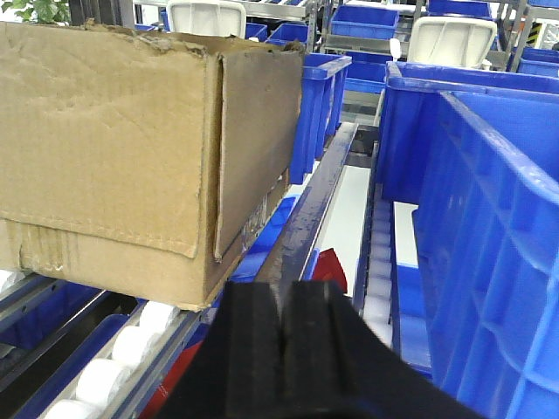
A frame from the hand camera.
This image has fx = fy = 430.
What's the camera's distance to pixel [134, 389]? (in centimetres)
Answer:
Around 29.0 centimetres.
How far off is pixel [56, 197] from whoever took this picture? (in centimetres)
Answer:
Approximately 32.9 centimetres.
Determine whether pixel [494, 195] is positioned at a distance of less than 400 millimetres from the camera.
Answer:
yes
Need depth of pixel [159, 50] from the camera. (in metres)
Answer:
It's roughly 0.271 metres from the lens.
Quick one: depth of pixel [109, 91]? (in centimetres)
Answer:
About 29.0 centimetres from the camera.
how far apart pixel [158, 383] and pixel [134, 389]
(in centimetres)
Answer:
approx 2.7 centimetres
